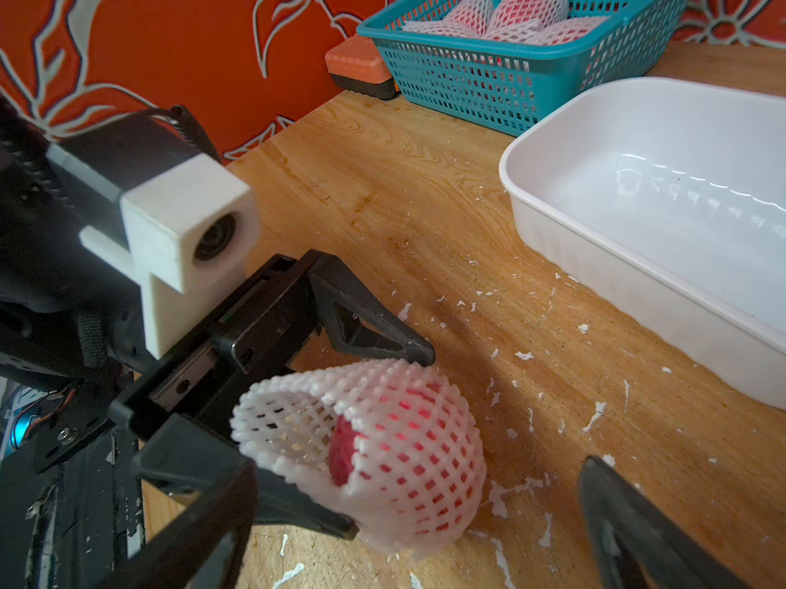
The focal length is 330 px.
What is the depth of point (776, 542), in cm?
14.9
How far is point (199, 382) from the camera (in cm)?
15.6
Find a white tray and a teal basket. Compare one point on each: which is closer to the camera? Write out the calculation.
White tray: at (716, 203), depth ≈ 26.1 cm
Teal basket: at (497, 84), depth ≈ 34.2 cm
Comparison: 26.1 < 34.2
Answer: white tray
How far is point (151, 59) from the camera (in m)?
0.508
